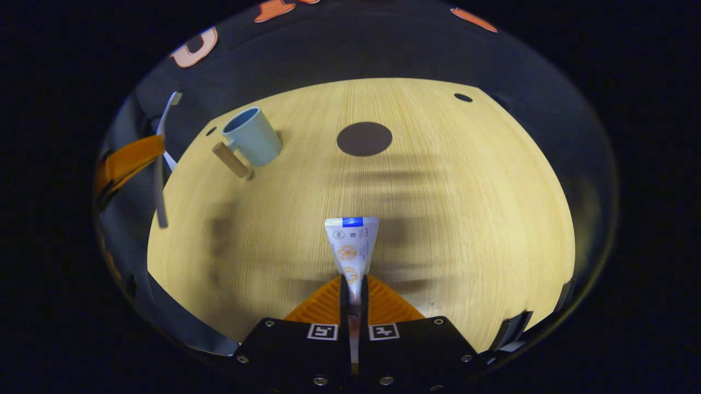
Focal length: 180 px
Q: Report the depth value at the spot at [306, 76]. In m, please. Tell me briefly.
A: The camera sees the spot at [306, 76] at a depth of 0.367 meters.
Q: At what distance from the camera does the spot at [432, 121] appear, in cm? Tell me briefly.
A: The range from the camera to the spot at [432, 121] is 25.8 centimeters.
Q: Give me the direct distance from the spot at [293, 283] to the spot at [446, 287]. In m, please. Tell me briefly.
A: Measured in 3D, the distance from the spot at [293, 283] to the spot at [446, 287] is 0.166 meters.
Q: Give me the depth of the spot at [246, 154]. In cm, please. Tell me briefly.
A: In this image, the depth of the spot at [246, 154] is roughly 22.9 centimeters.
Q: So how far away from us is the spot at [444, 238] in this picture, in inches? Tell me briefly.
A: From where the picture was taken, the spot at [444, 238] is about 6.6 inches away.
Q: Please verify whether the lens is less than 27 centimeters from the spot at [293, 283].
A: Yes.
